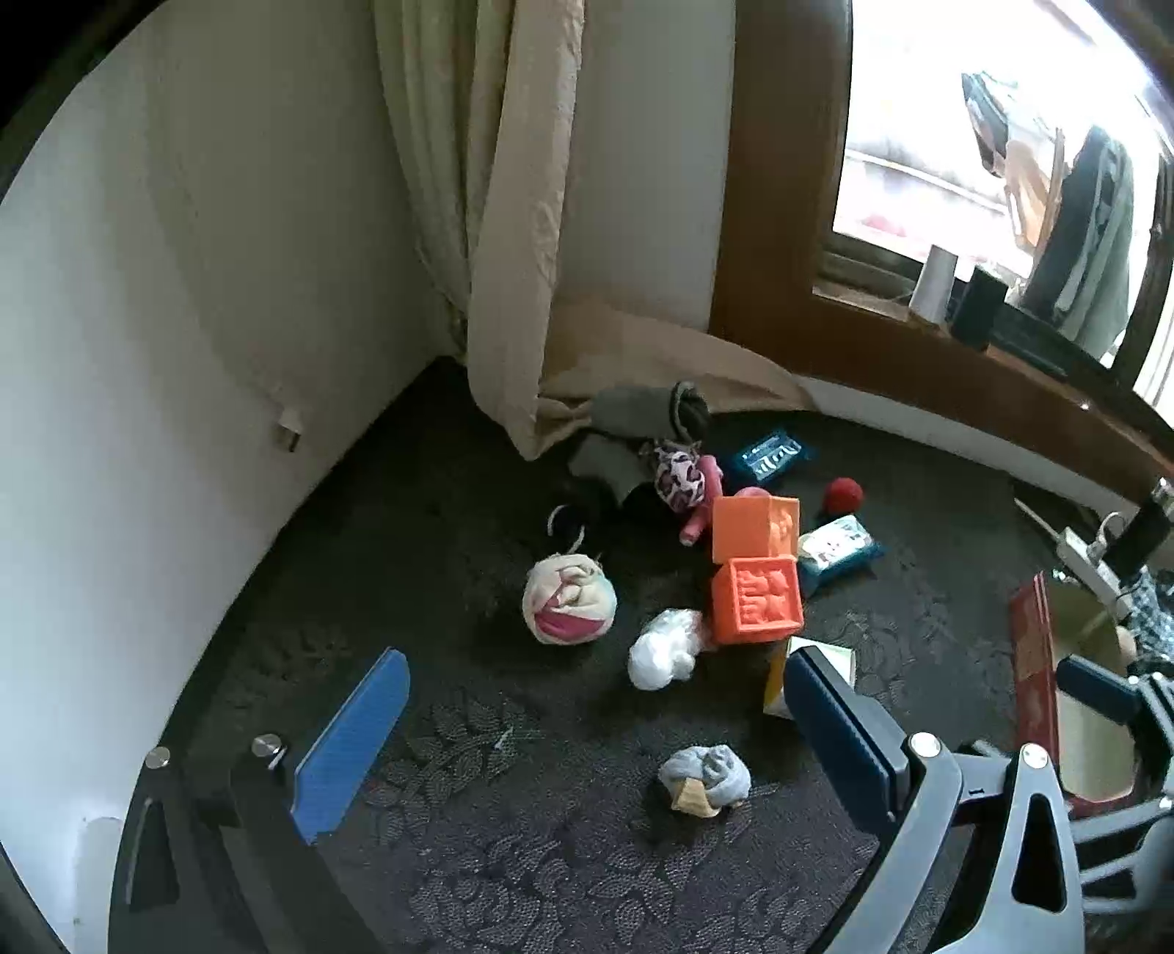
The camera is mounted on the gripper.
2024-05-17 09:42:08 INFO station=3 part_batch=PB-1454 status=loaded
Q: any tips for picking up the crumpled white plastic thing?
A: pinch it gently, it's light and soft
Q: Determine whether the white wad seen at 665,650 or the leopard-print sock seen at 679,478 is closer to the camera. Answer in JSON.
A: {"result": "white wad"}
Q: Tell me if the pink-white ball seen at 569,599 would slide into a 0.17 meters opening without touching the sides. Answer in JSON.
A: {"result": true}
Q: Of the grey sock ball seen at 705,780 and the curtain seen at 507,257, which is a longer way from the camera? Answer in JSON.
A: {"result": "curtain"}
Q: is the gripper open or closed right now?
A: it's open, with its jaws spread wide apart.
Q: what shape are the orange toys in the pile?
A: cubes
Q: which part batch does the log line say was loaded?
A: the log says the part batch is PB-1454.
